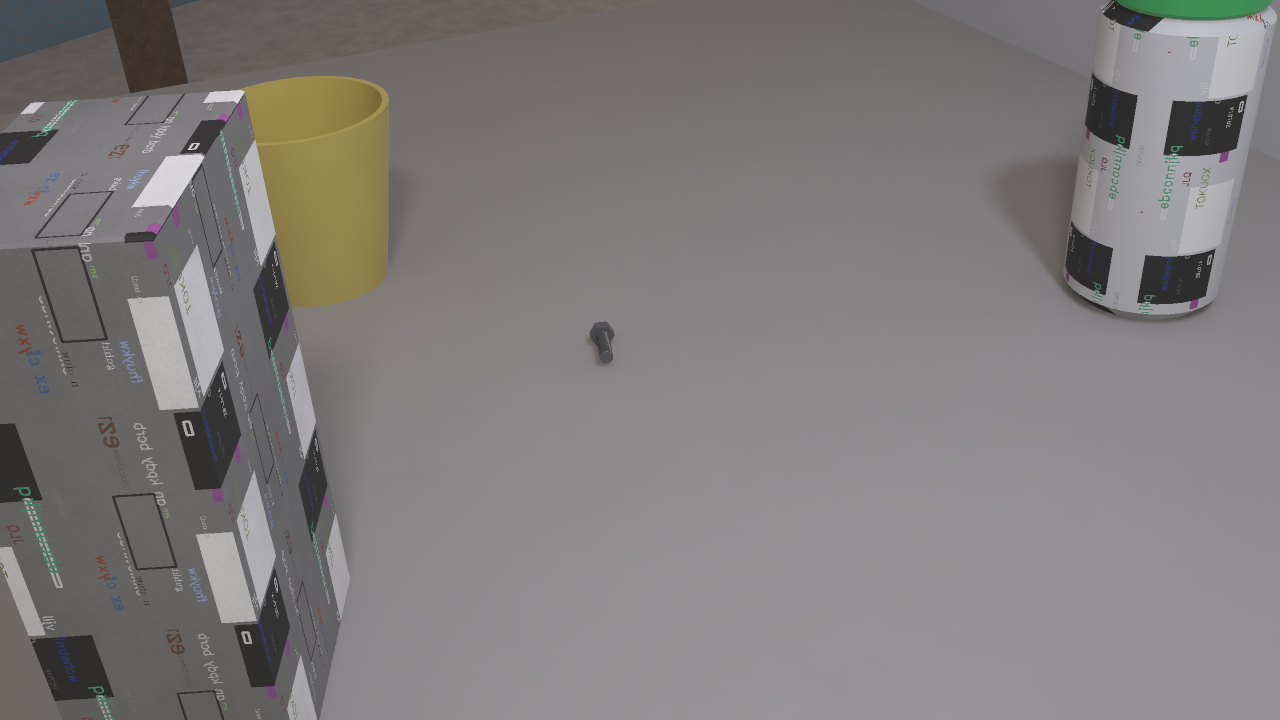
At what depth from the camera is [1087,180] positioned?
55.9cm

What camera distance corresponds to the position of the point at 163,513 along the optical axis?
0.32 m

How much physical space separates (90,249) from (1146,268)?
43.4 centimetres

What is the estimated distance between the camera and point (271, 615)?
34.8cm

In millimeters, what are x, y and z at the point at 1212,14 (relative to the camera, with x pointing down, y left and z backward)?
(-133, -220, -497)

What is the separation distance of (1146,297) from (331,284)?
1.213 ft

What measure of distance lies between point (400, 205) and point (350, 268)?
0.11m

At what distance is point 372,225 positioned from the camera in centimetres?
61.2

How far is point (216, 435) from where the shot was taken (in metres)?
0.31

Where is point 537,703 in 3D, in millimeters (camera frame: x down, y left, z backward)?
(105, 31, -395)

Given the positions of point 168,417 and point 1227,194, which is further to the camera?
point 1227,194

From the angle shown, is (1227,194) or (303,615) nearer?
(303,615)

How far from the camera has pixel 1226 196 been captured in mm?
540

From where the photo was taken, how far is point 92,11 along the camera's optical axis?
4.02 m

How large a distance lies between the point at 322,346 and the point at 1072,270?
0.34 meters

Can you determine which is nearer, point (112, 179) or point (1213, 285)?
point (112, 179)

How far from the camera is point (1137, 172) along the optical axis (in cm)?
53.5

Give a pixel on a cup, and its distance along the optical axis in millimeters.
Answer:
[325,182], 579 millimeters
